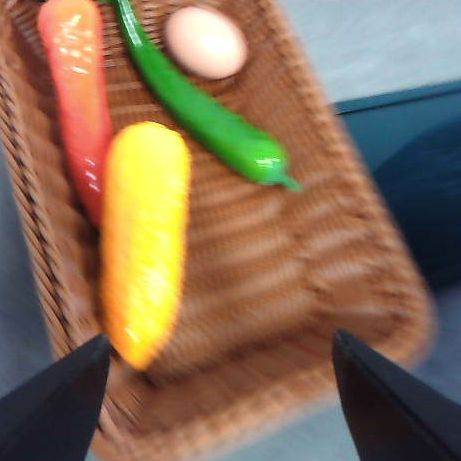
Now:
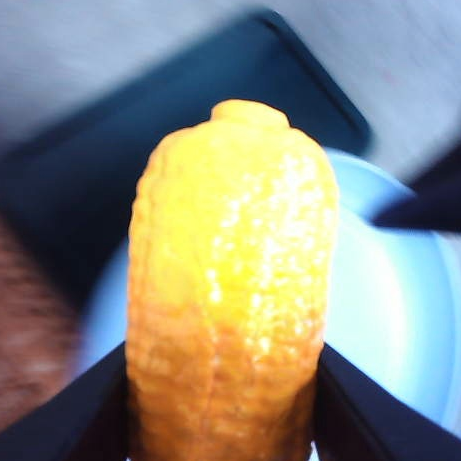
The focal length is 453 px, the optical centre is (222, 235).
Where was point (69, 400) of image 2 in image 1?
on the gripper
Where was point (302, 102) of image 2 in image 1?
out of view
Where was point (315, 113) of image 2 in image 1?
out of view
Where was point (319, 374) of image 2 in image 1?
on the gripper
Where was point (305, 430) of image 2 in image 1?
on the gripper
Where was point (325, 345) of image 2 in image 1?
on the gripper
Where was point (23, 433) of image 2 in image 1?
on the gripper
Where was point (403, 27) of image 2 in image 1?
out of view
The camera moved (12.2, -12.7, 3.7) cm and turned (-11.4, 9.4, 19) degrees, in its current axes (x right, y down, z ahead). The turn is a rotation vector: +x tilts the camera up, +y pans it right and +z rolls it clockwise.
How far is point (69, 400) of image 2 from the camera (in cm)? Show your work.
In image 1: it moves with the camera, so can't triangulate
Estimated depth ≈ 8.7 cm
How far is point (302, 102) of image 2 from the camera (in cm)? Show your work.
In image 1: out of view, so can't triangulate
Estimated depth ≈ 38.7 cm
